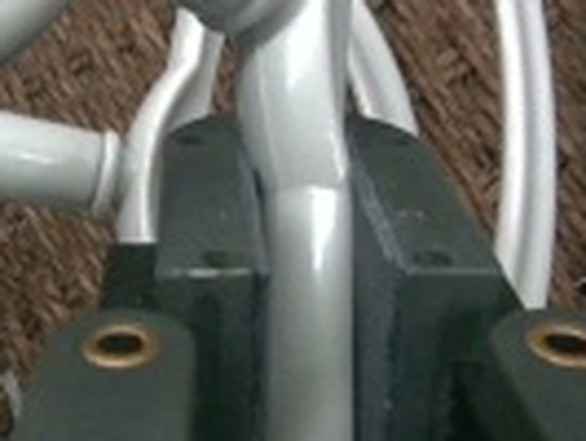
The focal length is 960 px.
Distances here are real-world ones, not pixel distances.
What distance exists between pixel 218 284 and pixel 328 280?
1.5 centimetres

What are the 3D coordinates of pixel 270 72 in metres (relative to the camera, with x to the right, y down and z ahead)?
(-0.002, -0.015, 0.093)

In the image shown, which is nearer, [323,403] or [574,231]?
[323,403]

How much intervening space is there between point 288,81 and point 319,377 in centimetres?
2.8

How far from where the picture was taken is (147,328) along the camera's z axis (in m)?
0.072

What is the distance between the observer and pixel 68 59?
0.756ft

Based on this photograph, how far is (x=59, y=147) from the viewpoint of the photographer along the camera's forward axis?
120 millimetres

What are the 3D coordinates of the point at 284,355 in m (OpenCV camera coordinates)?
(-0.001, 0.012, 0.088)

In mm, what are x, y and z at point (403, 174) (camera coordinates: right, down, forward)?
(10, -5, 94)

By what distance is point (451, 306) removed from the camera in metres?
0.080

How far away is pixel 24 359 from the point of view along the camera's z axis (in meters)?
0.212

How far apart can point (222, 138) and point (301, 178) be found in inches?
0.61

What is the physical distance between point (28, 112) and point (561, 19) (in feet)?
0.415

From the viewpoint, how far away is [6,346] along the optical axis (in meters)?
0.214

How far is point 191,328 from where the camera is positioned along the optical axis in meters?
0.078

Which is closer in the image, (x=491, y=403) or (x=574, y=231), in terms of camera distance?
(x=491, y=403)

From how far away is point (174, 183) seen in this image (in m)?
0.092

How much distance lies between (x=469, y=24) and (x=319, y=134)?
135mm

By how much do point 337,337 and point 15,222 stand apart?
0.151 meters

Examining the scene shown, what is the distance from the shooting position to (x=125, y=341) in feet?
0.236
